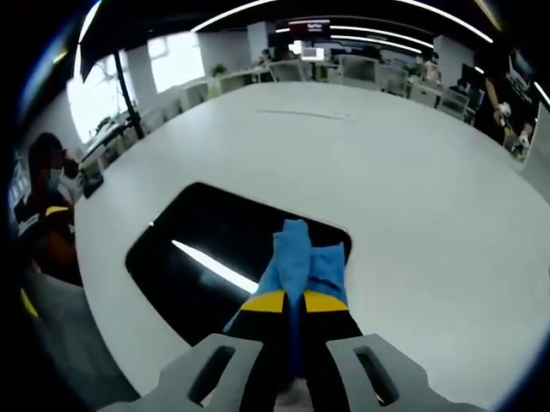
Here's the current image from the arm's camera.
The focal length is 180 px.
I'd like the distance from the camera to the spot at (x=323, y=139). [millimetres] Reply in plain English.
The range from the camera to the spot at (x=323, y=139) is 307 millimetres.
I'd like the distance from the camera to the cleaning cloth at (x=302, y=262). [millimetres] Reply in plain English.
The range from the camera to the cleaning cloth at (x=302, y=262) is 114 millimetres.
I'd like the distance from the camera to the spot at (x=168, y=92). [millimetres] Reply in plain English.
The range from the camera to the spot at (x=168, y=92) is 3049 millimetres.
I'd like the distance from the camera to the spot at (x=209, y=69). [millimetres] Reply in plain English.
The range from the camera to the spot at (x=209, y=69) is 3590 millimetres.
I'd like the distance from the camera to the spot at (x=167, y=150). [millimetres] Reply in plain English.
The range from the camera to the spot at (x=167, y=150) is 368 millimetres.
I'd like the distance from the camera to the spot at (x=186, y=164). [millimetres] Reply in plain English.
The range from the camera to the spot at (x=186, y=164) is 298 millimetres.
